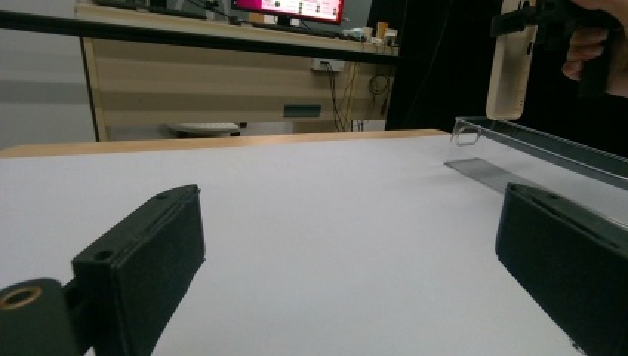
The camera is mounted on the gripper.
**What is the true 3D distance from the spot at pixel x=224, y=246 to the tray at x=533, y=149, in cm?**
About 38.5 cm

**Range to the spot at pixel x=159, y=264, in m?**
About 0.071 m

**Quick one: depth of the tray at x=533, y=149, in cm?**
About 39.7 cm

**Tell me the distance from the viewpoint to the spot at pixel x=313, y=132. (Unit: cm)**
About 198.3 cm

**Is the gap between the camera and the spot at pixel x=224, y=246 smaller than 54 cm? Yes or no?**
Yes

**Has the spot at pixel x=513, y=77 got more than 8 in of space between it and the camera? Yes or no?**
Yes

